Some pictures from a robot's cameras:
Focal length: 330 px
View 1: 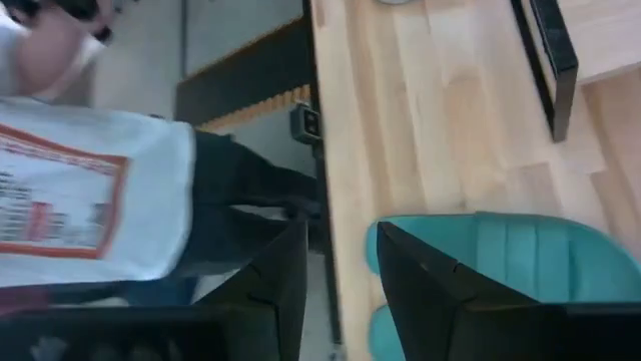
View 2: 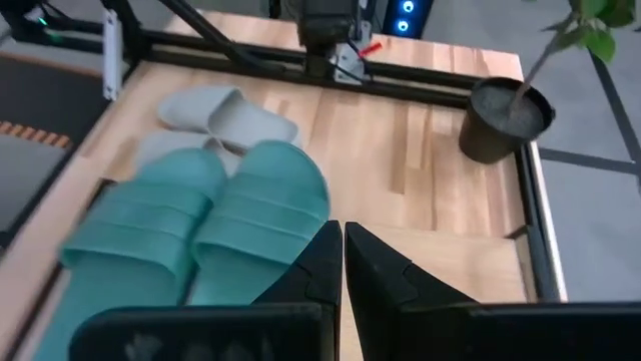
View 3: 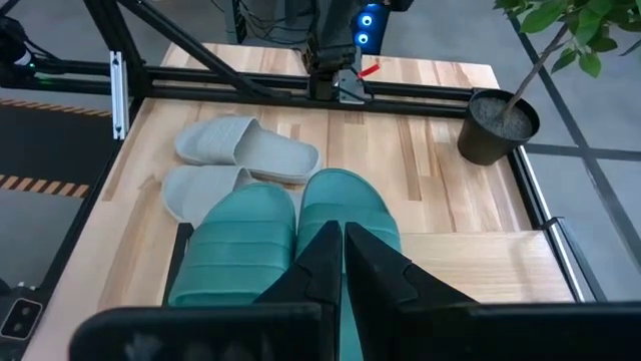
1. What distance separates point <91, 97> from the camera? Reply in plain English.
About 65.1 centimeters.
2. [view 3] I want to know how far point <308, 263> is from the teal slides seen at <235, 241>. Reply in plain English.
I'd say 23.6 centimeters.
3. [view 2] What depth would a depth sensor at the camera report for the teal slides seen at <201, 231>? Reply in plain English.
26.1 centimeters or so.
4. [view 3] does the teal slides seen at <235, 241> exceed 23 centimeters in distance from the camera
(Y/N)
Y
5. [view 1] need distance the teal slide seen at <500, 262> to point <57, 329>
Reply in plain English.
Roughly 33.8 centimeters in a straight line.
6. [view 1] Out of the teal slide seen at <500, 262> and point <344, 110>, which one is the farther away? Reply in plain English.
Point <344, 110>, I'd say.
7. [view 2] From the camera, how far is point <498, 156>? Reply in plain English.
It's 52.1 centimeters away.
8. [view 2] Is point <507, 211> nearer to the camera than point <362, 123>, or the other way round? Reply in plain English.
The closer one is point <507, 211>.
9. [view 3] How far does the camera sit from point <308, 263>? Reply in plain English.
Its depth is about 7.3 centimeters.
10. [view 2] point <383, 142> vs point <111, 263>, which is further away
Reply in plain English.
That's point <383, 142>.
